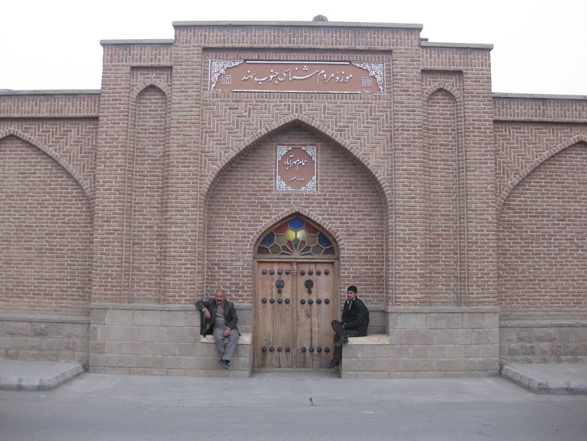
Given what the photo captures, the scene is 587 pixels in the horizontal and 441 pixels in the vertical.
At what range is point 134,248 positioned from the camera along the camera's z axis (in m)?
8.43

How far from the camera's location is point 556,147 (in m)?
8.98

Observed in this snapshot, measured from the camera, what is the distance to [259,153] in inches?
348

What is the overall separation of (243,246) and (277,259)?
60cm

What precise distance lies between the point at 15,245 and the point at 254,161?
4.34 metres

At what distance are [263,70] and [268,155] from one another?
139cm

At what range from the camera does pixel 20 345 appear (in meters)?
8.56

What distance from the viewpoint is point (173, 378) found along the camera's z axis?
794 cm

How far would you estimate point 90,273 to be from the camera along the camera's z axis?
8.73m

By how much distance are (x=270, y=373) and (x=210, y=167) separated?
3.45 m

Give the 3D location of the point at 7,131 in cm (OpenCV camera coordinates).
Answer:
(-495, -153, 907)

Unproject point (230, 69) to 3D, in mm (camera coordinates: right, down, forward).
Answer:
(-1045, -2493, 8648)

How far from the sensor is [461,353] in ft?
26.8

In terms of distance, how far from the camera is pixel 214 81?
861 cm

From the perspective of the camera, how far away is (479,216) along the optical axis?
8438 millimetres

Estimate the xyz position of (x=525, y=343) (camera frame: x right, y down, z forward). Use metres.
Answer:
(3.80, 2.01, 8.57)

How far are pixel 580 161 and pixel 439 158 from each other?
266 cm

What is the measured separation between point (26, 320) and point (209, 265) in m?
3.10
